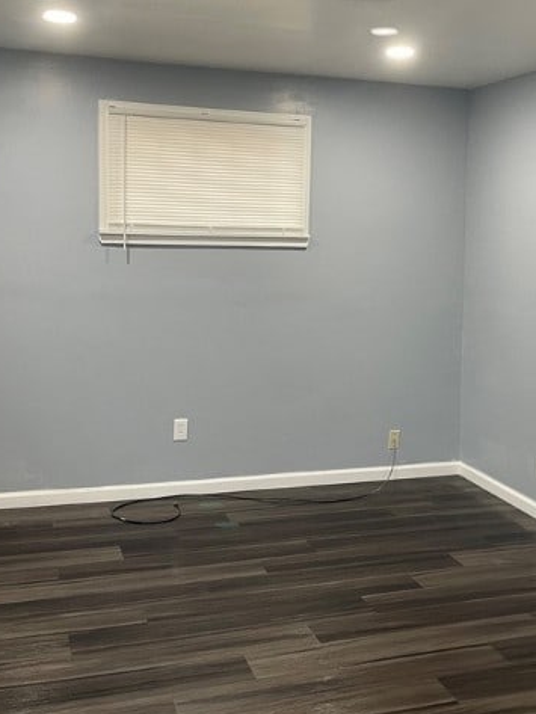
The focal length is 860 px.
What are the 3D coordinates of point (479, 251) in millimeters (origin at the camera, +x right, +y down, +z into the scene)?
(1295, -646, 5139)

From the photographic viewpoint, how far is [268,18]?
3556 mm

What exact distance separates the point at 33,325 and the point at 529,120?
2.91m

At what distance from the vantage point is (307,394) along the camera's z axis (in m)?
5.11

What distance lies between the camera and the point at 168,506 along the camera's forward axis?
4.84m

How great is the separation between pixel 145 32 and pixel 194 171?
0.98 meters

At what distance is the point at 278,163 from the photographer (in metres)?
4.88

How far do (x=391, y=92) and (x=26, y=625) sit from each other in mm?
3480

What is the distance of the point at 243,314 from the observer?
4951 mm

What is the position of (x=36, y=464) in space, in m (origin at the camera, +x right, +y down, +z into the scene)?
(-1.24, 0.57, 4.76)

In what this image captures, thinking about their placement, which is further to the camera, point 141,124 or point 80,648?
point 141,124

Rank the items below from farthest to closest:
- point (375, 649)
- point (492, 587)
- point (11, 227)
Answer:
point (11, 227) → point (492, 587) → point (375, 649)

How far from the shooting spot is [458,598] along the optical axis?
12.1 feet

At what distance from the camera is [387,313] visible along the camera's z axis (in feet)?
17.0

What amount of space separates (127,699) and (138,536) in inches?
59.2

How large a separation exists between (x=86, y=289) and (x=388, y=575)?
2186mm

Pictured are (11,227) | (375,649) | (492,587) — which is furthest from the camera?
(11,227)

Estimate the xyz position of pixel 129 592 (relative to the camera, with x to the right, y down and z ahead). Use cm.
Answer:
(-58, 98, 373)

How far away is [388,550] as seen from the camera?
423 cm

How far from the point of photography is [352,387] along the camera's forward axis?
5.18 m

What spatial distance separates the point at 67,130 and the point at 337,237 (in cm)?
164

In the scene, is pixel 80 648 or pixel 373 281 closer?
pixel 80 648

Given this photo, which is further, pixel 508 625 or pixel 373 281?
pixel 373 281
